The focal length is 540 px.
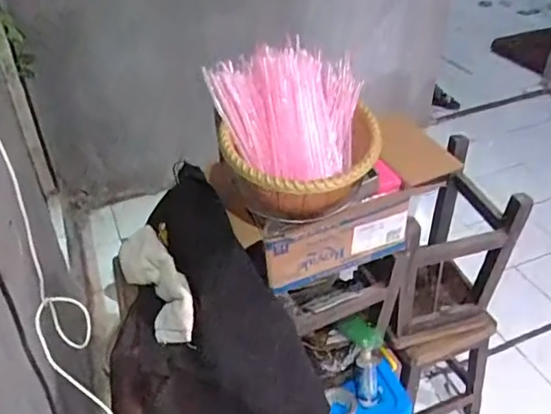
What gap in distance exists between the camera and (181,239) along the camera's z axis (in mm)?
1121

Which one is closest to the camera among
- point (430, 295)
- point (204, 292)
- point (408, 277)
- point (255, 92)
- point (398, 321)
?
point (255, 92)

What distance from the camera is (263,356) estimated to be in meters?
1.117

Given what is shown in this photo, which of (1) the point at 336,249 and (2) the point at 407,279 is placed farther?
(2) the point at 407,279

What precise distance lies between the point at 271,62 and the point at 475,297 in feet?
3.030

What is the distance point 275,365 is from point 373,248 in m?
0.319

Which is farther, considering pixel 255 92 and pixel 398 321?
pixel 398 321

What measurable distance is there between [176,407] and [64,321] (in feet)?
1.222

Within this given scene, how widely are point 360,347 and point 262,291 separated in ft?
1.256

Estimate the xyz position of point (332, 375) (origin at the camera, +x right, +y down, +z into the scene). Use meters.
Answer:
(0.138, 0.409, 1.323)

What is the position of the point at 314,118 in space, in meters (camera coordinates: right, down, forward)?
(0.065, -0.146, 0.903)

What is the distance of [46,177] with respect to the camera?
2.137 metres

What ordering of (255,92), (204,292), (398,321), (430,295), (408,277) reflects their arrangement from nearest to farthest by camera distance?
(255,92) < (204,292) < (408,277) < (398,321) < (430,295)

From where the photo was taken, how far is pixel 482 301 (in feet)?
4.797

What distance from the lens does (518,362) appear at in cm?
184.9

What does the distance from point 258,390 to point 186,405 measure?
0.503ft

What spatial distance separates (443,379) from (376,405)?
0.528 meters

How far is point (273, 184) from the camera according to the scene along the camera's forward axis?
833mm

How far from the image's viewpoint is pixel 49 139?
232.5 centimetres

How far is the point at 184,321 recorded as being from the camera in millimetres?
949

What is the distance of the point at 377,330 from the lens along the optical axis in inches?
51.48

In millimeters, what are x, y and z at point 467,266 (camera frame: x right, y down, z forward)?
(470, 145, 1332)

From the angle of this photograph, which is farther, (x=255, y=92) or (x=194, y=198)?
(x=194, y=198)
